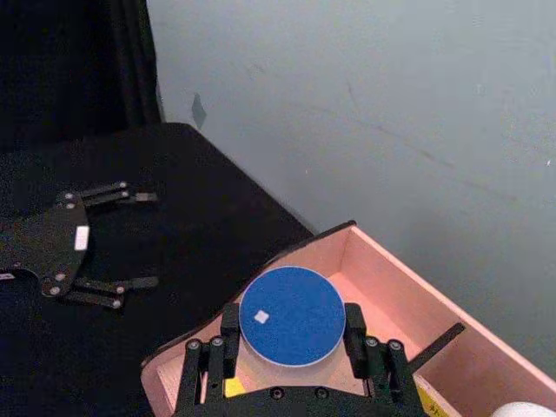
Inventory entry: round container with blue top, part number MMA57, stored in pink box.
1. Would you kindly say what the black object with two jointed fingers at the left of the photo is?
It appears to be a robotic gripper.
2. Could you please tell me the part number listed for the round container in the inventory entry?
The part number listed is MMA57.
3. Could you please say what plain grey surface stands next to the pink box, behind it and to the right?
The pink box is next to a wall.
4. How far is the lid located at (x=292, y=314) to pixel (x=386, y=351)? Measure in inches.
1.6 inches
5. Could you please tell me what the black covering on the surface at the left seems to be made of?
It seems to be made of fabric.
